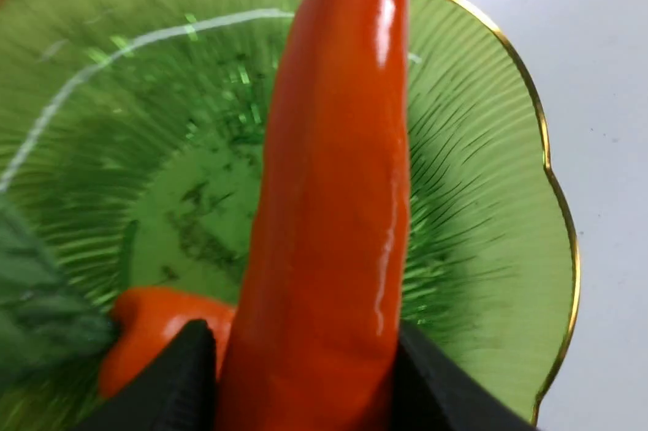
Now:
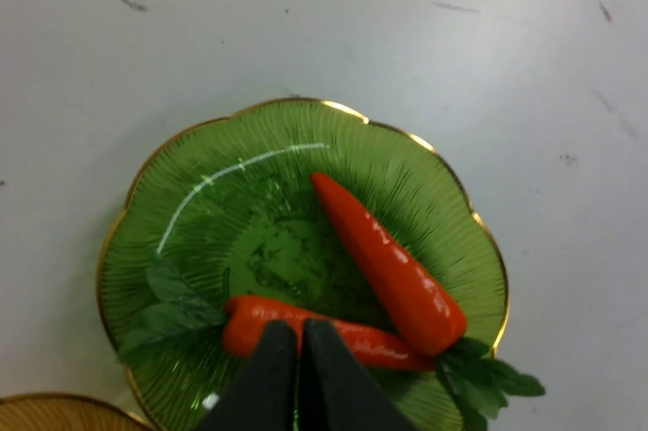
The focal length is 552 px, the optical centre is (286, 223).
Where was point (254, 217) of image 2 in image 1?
[195, 130]
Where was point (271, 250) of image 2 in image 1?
[215, 194]
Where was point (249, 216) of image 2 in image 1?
[188, 127]
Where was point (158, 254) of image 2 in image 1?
[3, 185]
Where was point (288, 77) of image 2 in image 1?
out of view
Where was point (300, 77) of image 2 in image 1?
out of view
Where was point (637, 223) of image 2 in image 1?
out of view
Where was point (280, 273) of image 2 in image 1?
[223, 237]
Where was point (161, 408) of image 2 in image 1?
out of view
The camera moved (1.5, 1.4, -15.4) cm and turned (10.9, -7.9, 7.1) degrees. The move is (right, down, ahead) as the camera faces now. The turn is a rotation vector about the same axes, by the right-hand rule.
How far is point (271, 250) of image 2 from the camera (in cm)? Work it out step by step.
Same point in image 1: (215, 194)
Lens distortion: small
Corrected for the turn = (215, 194) rotated by (-10.9, 7.9, -7.1) degrees = (295, 304)
Disparity in y = 304 − 250 = 54 px
Pixels from centre = 304 − 223 = 81 px
Depth = (focal length × move down − pixels from centre × move ahead) / disparity = (552 × 1.4 − 81 × (-15.4)) / 54 = (772.8 − (-1247.4)) / 54 = 2020.2 / 54 = 37.4 cm
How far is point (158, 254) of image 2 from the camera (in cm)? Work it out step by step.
Same point in image 1: (3, 185)
Lens distortion: small
Corrected for the turn = (3, 185) rotated by (-10.9, 7.9, -7.1) degrees = (95, 319)
Disparity in y = 319 − 254 = 65 px
Pixels from centre = 319 − 223 = 96 px
Depth = (focal length × move down − pixels from centre × move ahead) / disparity = (552 × 1.4 − 96 × (-15.4)) / 65 = (772.8 − (-1478.4)) / 65 = 2251.2 / 65 = 34.6 cm
